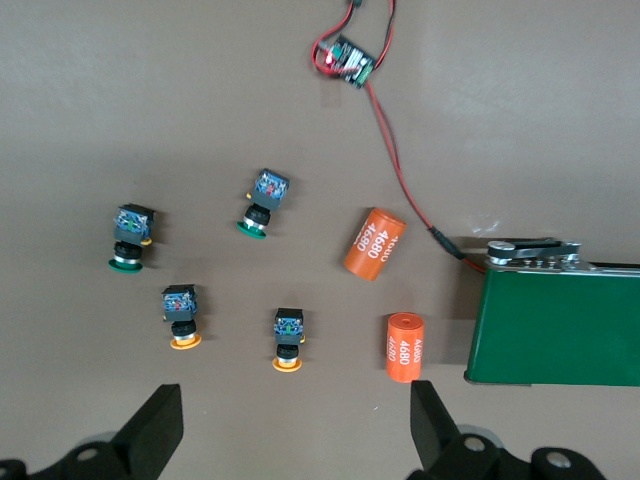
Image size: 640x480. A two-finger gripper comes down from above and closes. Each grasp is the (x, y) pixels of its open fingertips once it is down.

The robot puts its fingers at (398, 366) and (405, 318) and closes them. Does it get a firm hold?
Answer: No

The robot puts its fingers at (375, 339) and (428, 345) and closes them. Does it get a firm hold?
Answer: Yes

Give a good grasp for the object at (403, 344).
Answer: [[377, 343], [425, 344]]

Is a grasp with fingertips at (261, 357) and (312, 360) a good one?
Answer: Yes

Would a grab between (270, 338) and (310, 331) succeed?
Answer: Yes

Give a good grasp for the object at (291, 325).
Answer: [[269, 334], [311, 337]]

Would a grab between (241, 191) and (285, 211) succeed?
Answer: Yes

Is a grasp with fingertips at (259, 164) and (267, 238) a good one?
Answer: Yes

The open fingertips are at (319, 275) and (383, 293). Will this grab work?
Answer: No

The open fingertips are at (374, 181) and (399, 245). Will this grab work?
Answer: No

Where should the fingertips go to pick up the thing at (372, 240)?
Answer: [[349, 229], [394, 251]]

